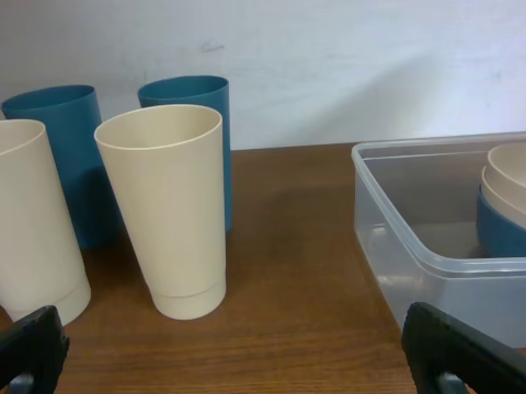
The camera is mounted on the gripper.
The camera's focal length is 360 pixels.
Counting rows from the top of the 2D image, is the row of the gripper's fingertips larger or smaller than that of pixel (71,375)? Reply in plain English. The row number is smaller for the gripper's fingertips.
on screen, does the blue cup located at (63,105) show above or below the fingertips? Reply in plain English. In the 2D image, the blue cup located at (63,105) is above the fingertips.
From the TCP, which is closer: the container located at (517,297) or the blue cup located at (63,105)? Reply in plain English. The container is nearest.
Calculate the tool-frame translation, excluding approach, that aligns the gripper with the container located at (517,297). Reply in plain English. You'd move 17.9 cm right and 8.4 cm down.
